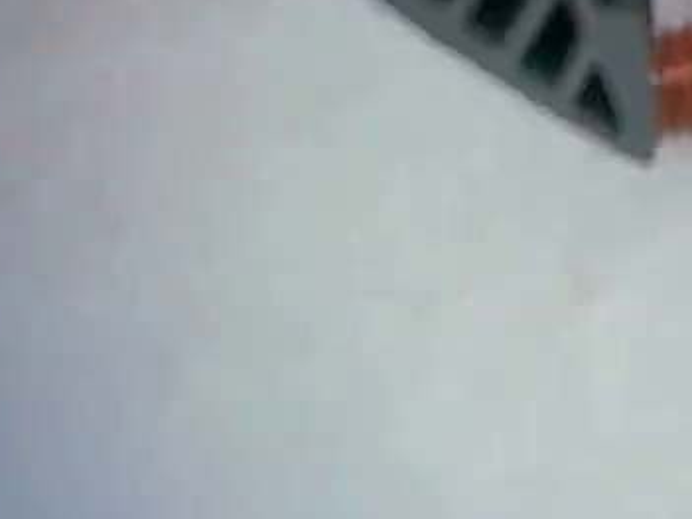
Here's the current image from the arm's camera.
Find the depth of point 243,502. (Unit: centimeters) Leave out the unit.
17.9
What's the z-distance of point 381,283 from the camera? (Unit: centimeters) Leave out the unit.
20.3
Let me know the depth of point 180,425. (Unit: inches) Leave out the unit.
7.4
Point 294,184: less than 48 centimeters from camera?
yes
